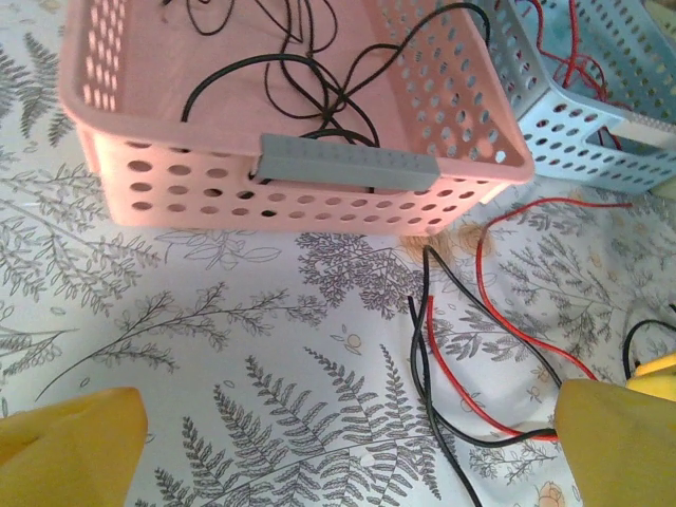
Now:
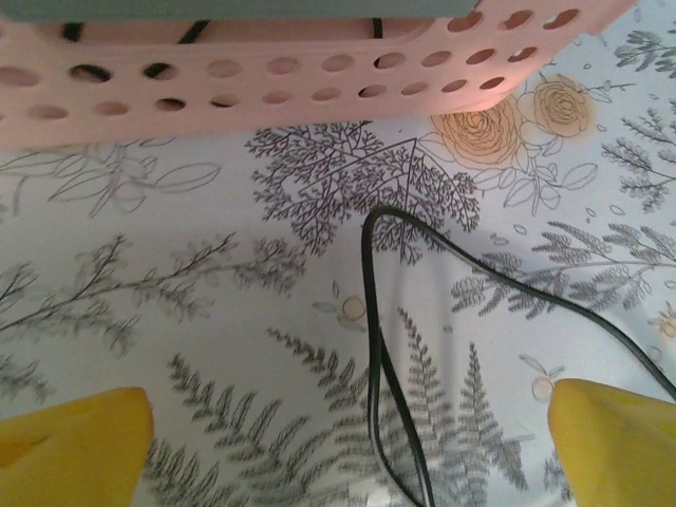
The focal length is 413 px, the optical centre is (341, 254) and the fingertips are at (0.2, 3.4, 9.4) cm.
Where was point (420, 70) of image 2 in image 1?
[398, 210]
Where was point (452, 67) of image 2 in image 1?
[414, 210]
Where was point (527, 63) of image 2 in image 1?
[453, 213]
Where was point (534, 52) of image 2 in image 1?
[456, 208]
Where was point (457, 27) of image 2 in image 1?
[418, 193]
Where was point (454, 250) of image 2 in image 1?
[413, 314]
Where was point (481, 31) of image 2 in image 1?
[429, 196]
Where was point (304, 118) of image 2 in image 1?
[331, 229]
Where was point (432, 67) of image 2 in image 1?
[404, 209]
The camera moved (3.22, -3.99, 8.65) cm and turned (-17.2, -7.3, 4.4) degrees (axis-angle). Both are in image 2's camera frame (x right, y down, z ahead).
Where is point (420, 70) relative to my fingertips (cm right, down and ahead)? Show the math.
In image 1: (398, 210)
Lens distortion: small
Without the rotation = (398, 210) rotated by (17.2, 7.3, -4.4) degrees = (451, 66)
Shift in x = 451 − 420 = 31 px
Pixels from centre = 451 − 341 = 110 px
Depth = (focal length × move right − pixels from centre × move ahead) / shift = (413 × 3.22 − 110 × 8.65) / 31 = (1329.86 − 951.5) / 31 = 378.36 / 31 = 12.2 cm
Right of the camera = (x − centre x) × depth / focal length = (420 − 341) × 12.2 / 413 = 2.3 cm
Down from the camera = (y − centre y) × depth / focal length = (70 − 254) × 12.2 / 413 = -5.4 cm
From the fingertips = (right, down, depth) − fingertips = (2.3, -5.4, 12.2) − (0.2, 3.4, 9.4) = (2.1, -8.8, 2.8) cm
Would closing now pinch that exact spot? no
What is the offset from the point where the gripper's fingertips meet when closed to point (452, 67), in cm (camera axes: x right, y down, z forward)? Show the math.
In image 1: (414, 210)
Lens distortion: small
Without the rotation = (414, 210) rotated by (17.2, 7.3, -4.4) degrees = (470, 64)
Shift in x = 470 − 452 = 18 px
Pixels from centre = 470 − 341 = 129 px
Depth = (focal length × move right − pixels from centre × move ahead) / shift = (413 × 3.22 − 129 × 8.65) / 18 = (1329.86 − 1115.85) / 18 = 214.01 / 18 = 11.9 cm
Right of the camera = (x − centre x) × depth / focal length = (452 − 341) × 11.9 / 413 = 3.2 cm
Down from the camera = (y − centre y) × depth / focal length = (67 − 254) × 11.9 / 413 = -5.4 cm
From the fingertips = (right, down, depth) − fingertips = (3.2, -5.4, 11.9) − (0.2, 3.4, 9.4) = (3.0, -8.8, 2.5) cm
Would closing now pinch that exact spot? no
